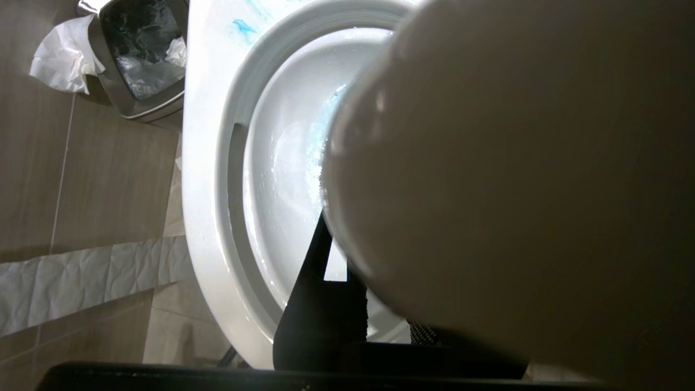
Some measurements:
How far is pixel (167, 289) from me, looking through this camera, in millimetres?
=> About 902 millimetres
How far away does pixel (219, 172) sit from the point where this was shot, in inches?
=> About 15.4 inches
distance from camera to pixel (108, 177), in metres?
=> About 0.693 metres
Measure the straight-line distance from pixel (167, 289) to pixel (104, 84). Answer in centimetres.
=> About 56.0 centimetres
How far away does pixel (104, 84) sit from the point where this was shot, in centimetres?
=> About 54.3 centimetres
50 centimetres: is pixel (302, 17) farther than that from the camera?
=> No
